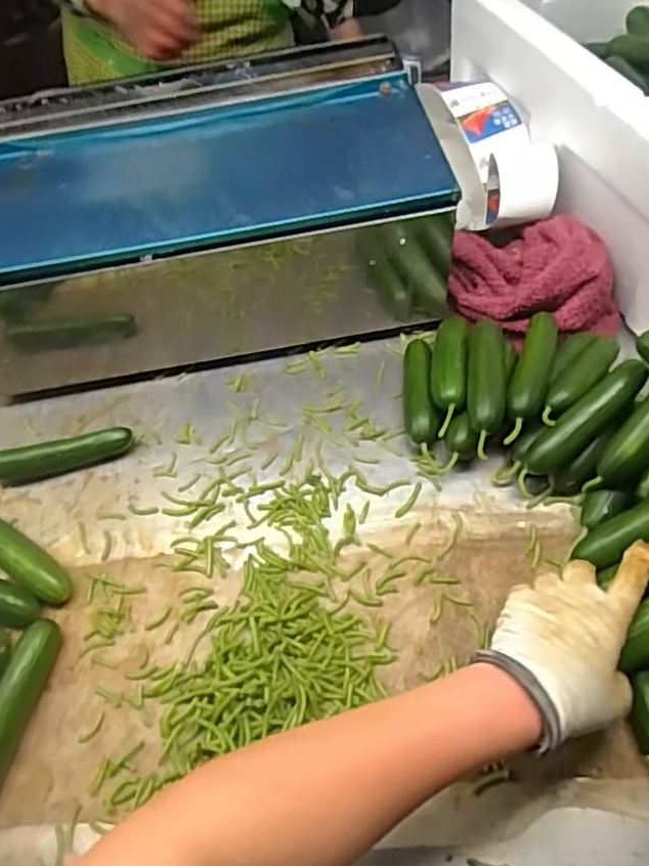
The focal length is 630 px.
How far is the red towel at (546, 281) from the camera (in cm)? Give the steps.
Edge pixels: (448, 276), (615, 276)
Physical size ≈ 16.5 cm
Size in the image = 615 - 448 = 167 px
Distance = focal length * physical size / size in the image = 630 * 16.5 / 167 = 62.2 cm
